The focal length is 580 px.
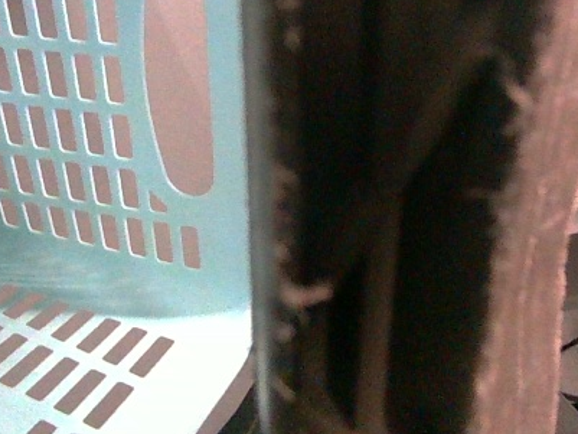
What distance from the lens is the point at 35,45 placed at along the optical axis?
269 millimetres

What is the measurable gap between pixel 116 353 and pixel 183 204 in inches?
3.00

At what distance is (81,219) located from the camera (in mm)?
311

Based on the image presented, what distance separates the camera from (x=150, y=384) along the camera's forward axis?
265mm

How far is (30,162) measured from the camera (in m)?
0.302

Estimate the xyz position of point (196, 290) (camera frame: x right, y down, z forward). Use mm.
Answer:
(-44, 36, 289)

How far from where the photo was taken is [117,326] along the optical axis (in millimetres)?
290

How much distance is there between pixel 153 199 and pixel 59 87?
69mm

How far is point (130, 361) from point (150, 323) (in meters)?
0.021

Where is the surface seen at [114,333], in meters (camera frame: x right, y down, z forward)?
(-0.083, 0.056, 0.288)

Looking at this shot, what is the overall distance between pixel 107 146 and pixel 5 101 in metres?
0.060

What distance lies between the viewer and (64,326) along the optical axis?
29.4 cm

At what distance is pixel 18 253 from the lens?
33.2 cm

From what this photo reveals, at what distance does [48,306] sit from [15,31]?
136 millimetres

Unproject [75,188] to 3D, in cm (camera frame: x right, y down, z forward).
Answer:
(-10.8, -1.5, 30.1)

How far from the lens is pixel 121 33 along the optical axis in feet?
0.794

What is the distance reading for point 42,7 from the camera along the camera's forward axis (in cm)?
26.2

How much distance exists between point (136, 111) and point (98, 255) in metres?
0.090
